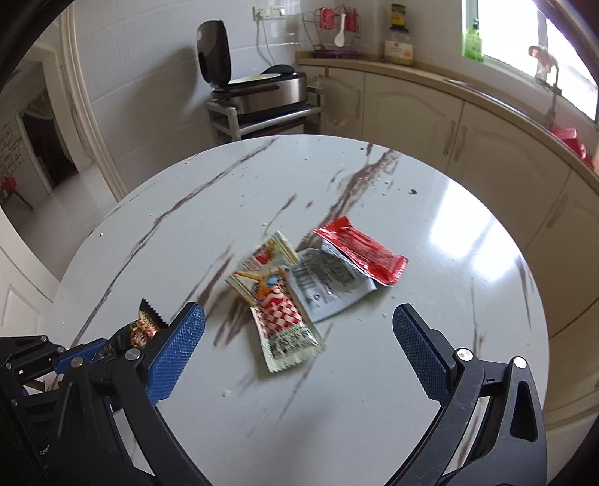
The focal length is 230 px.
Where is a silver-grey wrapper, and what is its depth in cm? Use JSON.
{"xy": [331, 280], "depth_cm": 16.7}
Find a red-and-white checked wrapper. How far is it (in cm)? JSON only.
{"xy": [279, 303], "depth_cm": 16.1}
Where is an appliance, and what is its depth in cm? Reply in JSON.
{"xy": [262, 97], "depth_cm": 70.4}
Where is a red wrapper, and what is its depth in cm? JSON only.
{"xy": [361, 251], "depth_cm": 18.1}
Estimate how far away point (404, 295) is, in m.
0.159
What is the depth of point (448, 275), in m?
0.165
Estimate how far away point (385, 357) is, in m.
0.130
